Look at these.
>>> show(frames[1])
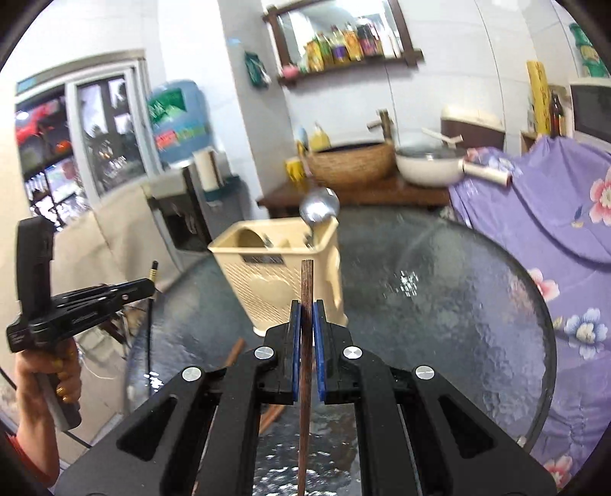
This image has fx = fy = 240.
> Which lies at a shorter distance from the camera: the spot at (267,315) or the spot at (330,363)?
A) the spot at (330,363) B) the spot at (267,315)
A
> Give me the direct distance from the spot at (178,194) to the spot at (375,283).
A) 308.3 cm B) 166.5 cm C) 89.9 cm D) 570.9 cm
C
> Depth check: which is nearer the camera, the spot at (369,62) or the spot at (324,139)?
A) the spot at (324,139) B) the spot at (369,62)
B
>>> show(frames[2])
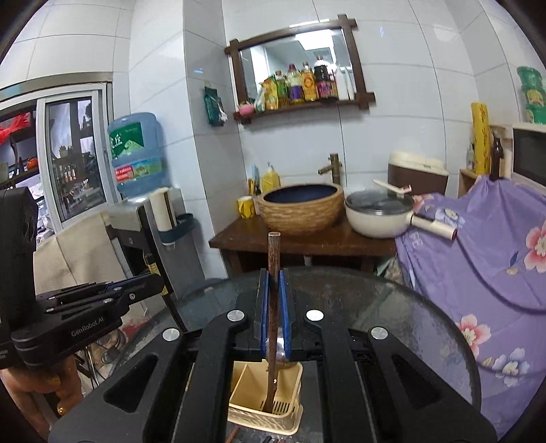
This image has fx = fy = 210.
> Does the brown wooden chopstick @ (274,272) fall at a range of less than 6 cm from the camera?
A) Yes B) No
B
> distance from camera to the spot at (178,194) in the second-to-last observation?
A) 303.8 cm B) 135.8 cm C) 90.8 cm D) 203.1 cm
C
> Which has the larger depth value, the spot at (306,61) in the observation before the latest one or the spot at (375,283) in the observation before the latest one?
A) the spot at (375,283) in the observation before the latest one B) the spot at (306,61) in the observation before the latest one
B
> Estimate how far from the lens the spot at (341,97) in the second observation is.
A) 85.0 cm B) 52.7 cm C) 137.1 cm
A
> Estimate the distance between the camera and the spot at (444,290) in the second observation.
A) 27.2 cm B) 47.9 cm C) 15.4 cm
B
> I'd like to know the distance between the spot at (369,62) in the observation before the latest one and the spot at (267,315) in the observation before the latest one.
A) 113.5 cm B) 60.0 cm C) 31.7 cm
A
